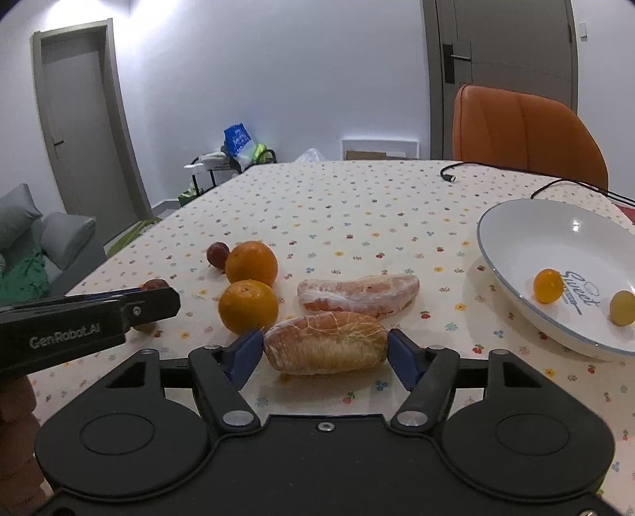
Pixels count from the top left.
Looking through the camera, the surface at column 205, row 164 is about 1.8 meters away.
The surface at column 532, row 300 sits 0.2 meters from the camera.
The surface at column 343, row 11 lies at roughly 1.2 meters from the camera.
How much farther the surface at column 368, row 154 is than the surface at column 460, row 302 from the camera: 1.4 meters.
As for the surface at column 340, row 395 and the surface at column 164, row 142, the farther away is the surface at column 164, row 142.
The vector from the surface at column 205, row 164 to the surface at column 460, row 302 has a length of 2.0 meters.
Measured point to point, the surface at column 532, row 300 and the surface at column 343, row 11 are 1.8 meters apart.
